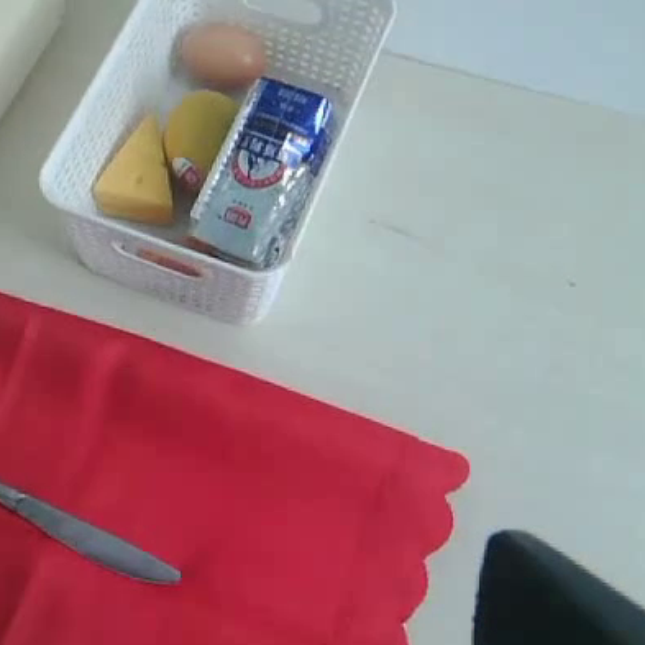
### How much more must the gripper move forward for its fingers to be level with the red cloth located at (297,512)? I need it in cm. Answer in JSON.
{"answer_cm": 29.3}

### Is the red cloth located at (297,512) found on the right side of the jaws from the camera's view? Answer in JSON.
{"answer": true}

